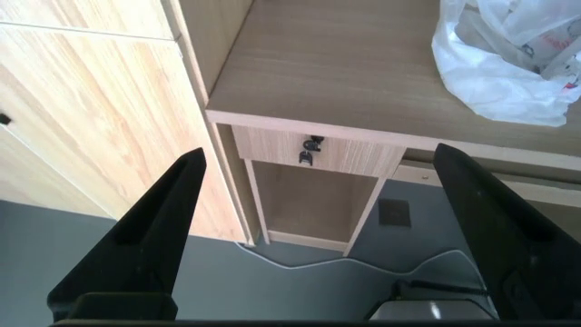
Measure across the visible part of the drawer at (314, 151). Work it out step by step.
Actual span ≈ 28.8 cm
Endpoints: (236, 141), (398, 163)
Span in pixels = sqrt((398 - 236)^2 + (163 - 141)^2) = 163 px
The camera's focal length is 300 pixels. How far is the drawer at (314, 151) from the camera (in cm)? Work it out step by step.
Depth = focal length * actual span / span in pixels = 300 * 28.8 / 163 = 53.0 cm
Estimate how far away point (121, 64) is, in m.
0.422
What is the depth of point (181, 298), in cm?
98.9
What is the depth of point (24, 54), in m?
0.436
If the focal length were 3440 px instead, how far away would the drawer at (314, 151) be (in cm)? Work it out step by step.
Depth = focal length * actual span / span in pixels = 3440 * 28.8 / 163 = 607.8 cm
